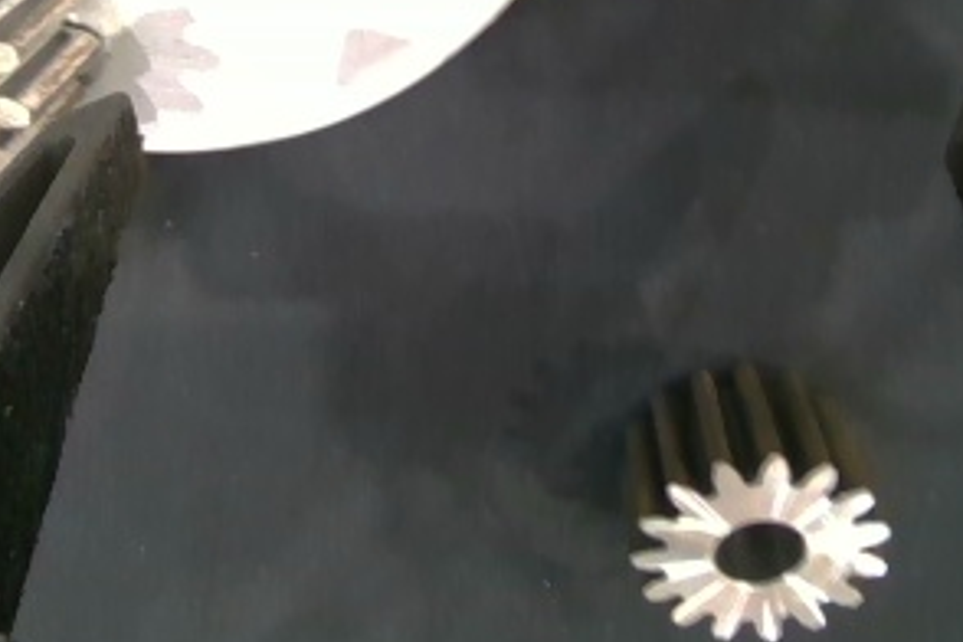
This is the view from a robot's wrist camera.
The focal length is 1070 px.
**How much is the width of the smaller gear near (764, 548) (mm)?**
about 42 mm

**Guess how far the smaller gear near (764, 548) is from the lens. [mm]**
about 183 mm

